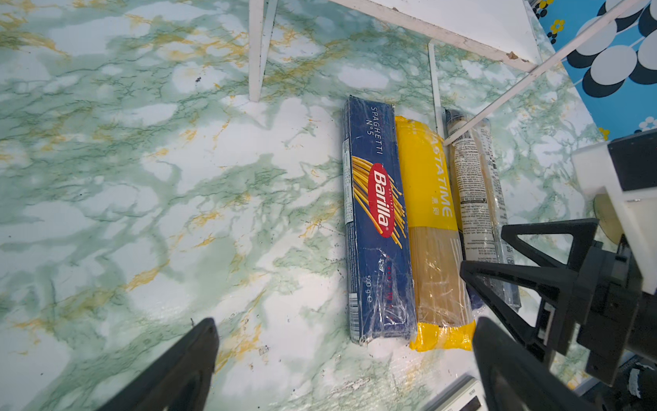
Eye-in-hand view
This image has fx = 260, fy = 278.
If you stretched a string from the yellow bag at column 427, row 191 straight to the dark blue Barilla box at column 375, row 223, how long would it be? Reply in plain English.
The distance of the yellow bag at column 427, row 191 from the dark blue Barilla box at column 375, row 223 is about 3.8 in.
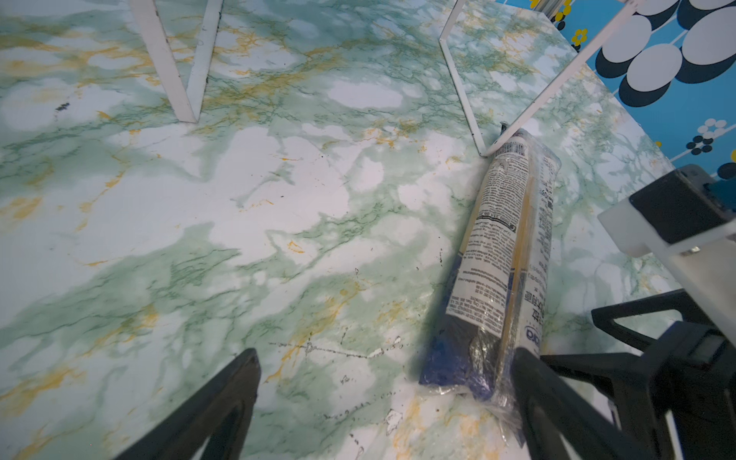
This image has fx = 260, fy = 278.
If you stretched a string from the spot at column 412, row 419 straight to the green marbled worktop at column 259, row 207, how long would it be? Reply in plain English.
The distance of the spot at column 412, row 419 from the green marbled worktop at column 259, row 207 is about 6.6 in.
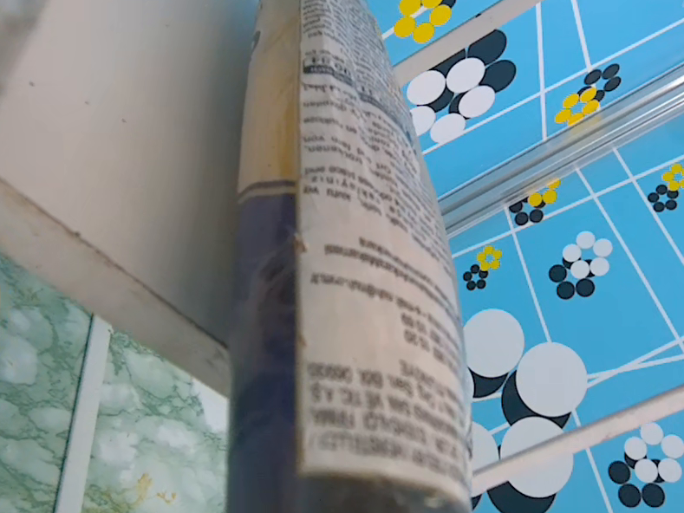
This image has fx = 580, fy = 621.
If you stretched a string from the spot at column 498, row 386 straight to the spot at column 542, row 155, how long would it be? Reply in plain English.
The distance of the spot at column 498, row 386 from the spot at column 542, row 155 is about 10.5 in.
